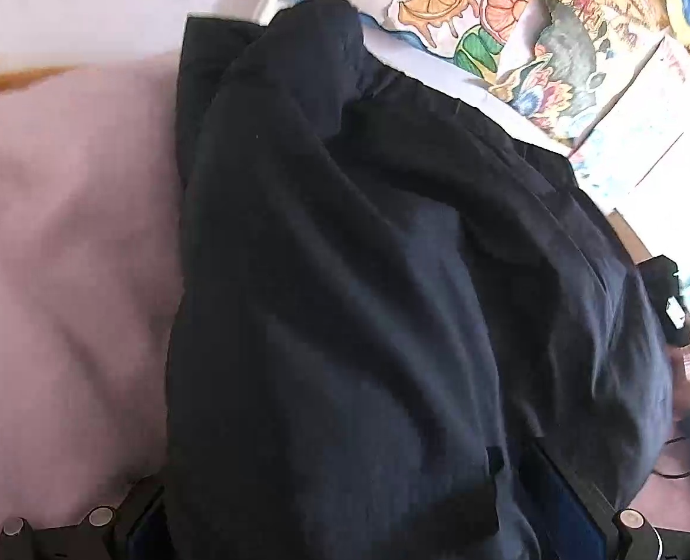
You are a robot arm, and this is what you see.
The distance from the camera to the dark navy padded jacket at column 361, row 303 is 0.092 m.
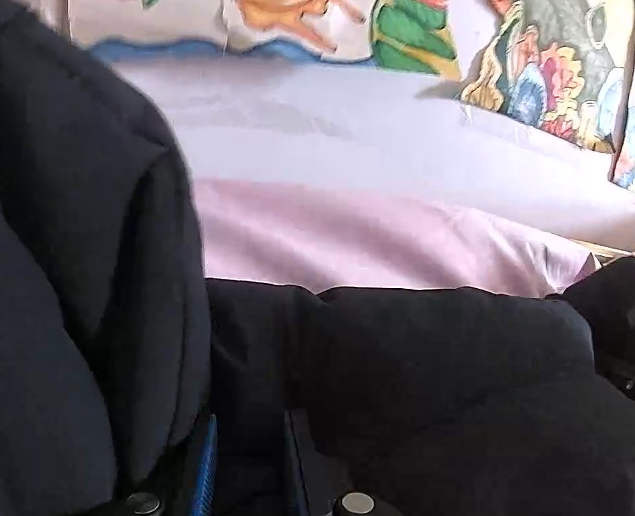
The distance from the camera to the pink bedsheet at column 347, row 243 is 0.224 m.
